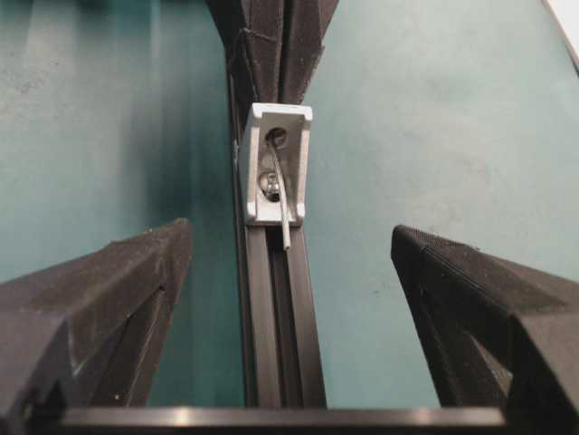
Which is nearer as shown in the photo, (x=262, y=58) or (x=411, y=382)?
(x=262, y=58)

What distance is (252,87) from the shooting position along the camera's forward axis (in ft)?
0.571

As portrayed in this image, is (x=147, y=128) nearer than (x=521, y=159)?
Yes

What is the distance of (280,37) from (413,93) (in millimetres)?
133

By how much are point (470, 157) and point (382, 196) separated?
0.185 feet

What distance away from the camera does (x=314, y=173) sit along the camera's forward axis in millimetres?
245

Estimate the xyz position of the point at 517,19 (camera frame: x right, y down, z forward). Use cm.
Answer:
(14.4, -11.8, 34.7)

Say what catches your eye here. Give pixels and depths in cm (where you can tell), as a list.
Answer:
- rail [280, 327]: 16.3 cm
- wire [281, 199]
- metal fitting [276, 163]: 18.3 cm

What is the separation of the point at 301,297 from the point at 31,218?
102mm

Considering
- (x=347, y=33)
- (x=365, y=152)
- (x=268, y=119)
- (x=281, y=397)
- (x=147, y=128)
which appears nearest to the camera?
(x=281, y=397)

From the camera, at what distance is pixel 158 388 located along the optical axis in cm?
18.0

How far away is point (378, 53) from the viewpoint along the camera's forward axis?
29.9 cm

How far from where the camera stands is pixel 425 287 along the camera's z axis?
0.141 m

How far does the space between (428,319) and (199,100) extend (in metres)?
0.150

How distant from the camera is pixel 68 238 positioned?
0.658ft

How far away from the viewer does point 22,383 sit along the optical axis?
0.088 m

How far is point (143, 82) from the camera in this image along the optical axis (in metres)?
0.248

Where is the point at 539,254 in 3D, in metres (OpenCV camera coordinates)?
(0.113, 0.018, 0.249)
